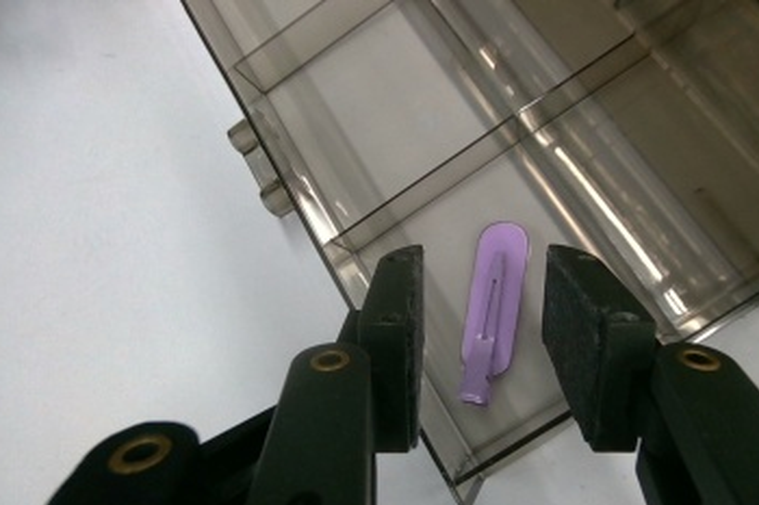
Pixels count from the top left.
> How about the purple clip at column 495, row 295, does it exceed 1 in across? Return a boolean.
false
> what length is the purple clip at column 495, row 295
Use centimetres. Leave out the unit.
5.3
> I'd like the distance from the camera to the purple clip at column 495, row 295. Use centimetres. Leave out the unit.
13.8
